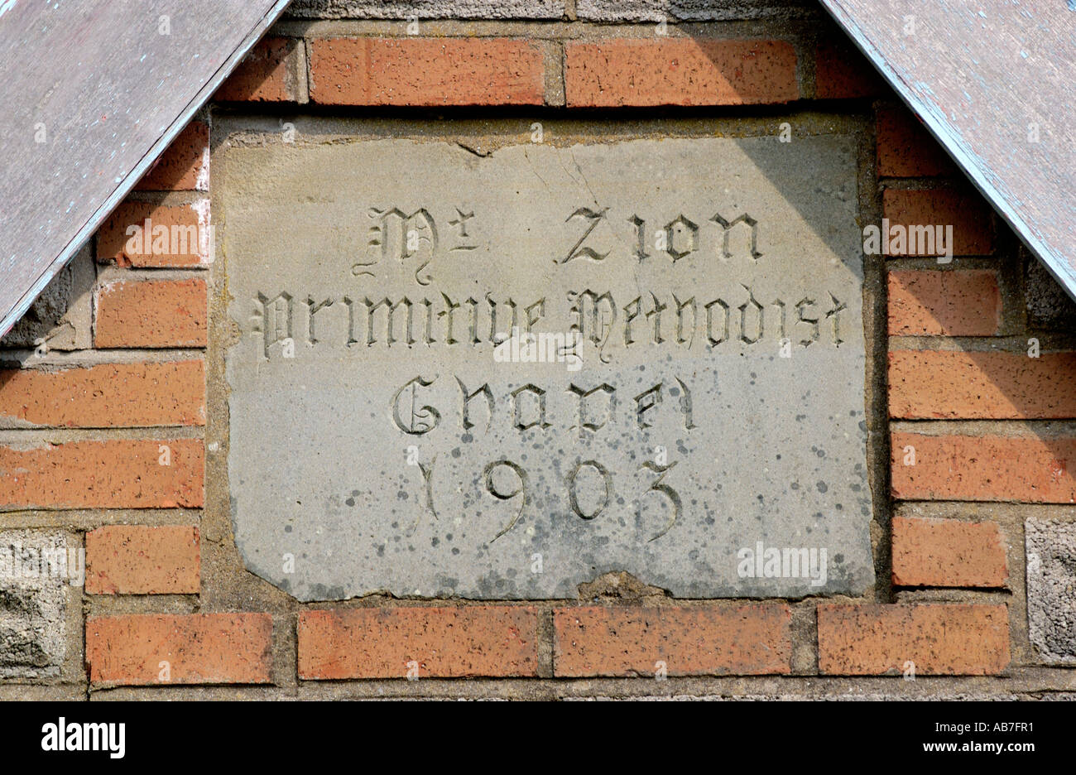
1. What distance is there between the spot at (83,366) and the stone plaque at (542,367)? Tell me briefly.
About 43.0 centimetres apart.
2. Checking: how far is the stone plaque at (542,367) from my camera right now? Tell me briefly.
119.9 centimetres.
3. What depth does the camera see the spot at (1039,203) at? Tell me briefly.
Estimated at 112.0 centimetres.
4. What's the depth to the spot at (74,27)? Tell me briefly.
The depth is 114.1 centimetres.
